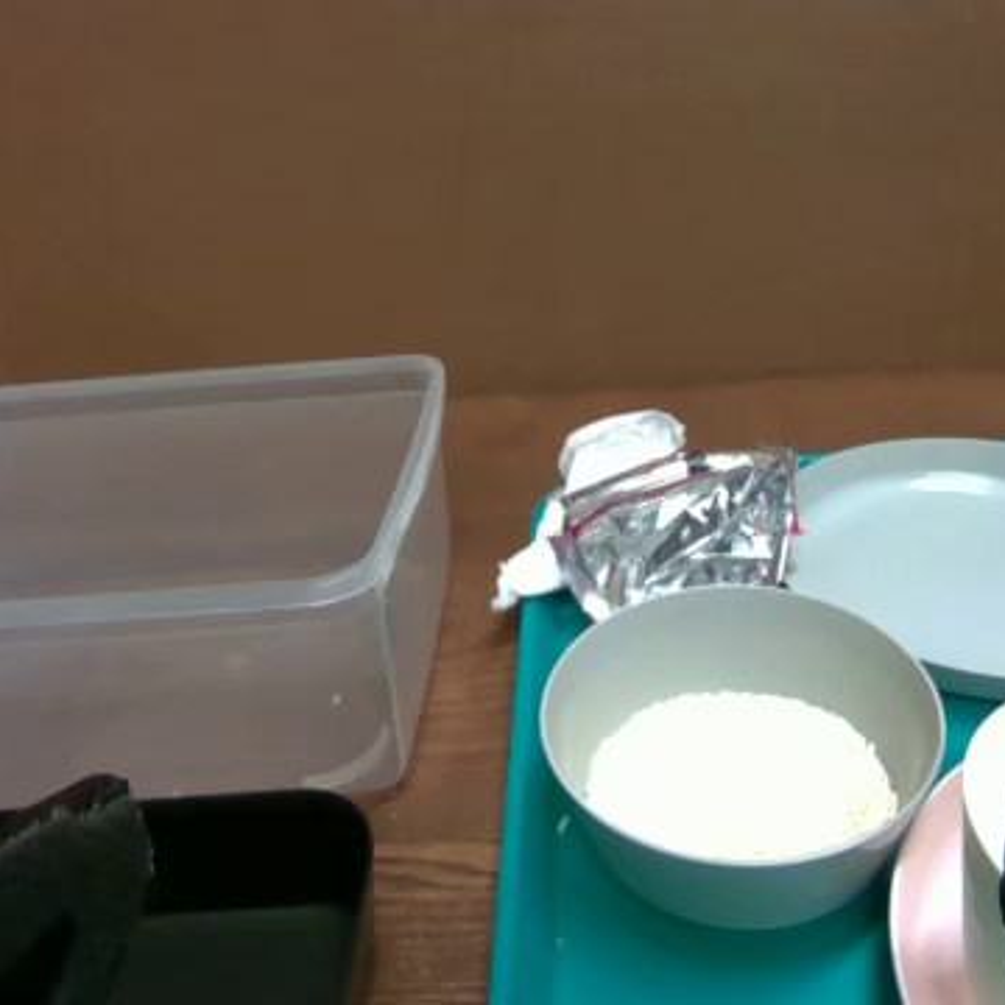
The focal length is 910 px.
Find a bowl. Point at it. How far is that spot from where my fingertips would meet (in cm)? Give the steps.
Where the fingertips would meet: pixel (568, 826), depth ≈ 9.5 cm
Bowl: pixel (757, 640), depth ≈ 32.4 cm
Forward = object depth - fingertip depth = 32.4 - 9.5 = 22.9 cm
Right of the fingertips ≈ 6.5 cm
Down from the fingertips ≈ 1.5 cm
Straight-line distance = sqrt(forward^2 + right^2 + down^2) = sqrt(22.9^2 + 6.5^2 + 1.5^2) = 23.9 cm
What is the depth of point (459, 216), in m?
0.579
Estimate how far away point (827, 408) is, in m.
0.565
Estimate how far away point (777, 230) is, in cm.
57.1
